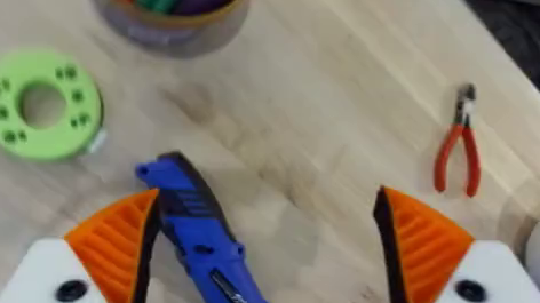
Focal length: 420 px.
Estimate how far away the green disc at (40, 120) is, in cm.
33.9
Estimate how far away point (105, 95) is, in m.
0.37
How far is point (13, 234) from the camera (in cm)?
35.4
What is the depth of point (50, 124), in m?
0.36
